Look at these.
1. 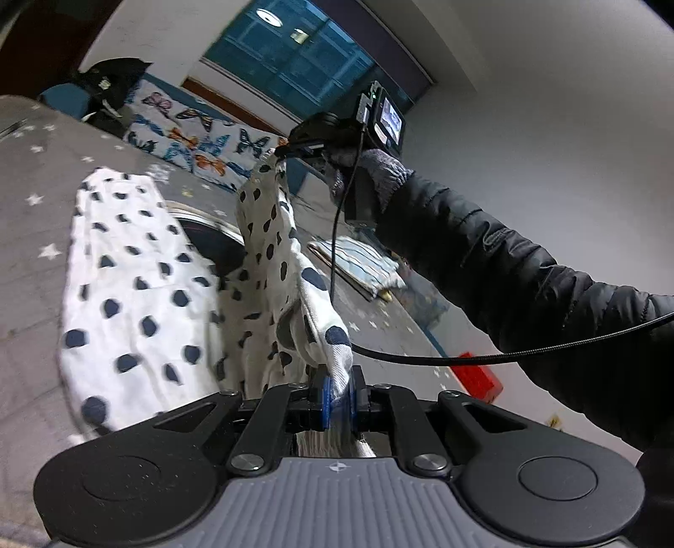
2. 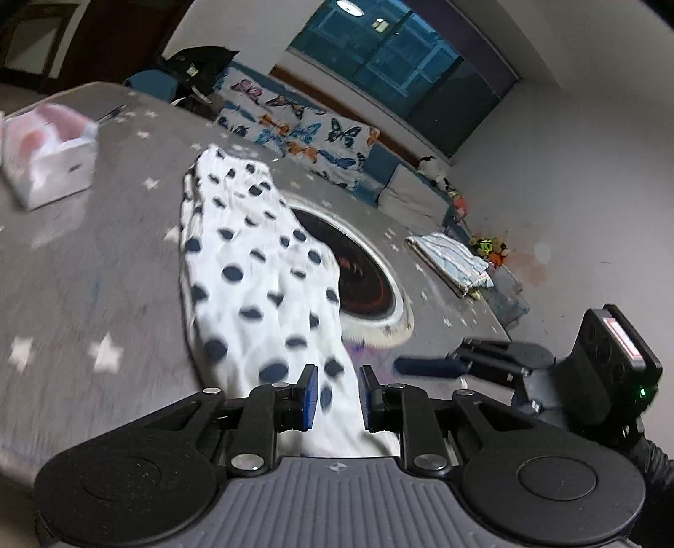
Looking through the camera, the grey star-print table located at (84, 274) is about 0.18 m away.
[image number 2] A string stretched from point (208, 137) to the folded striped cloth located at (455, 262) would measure 0.63 m.
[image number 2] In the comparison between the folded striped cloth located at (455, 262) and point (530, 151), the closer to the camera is the folded striped cloth located at (455, 262).
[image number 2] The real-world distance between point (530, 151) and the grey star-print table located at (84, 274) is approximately 2.97 m.
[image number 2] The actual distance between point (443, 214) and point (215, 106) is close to 1.86 m.
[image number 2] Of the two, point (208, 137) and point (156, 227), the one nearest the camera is point (156, 227).
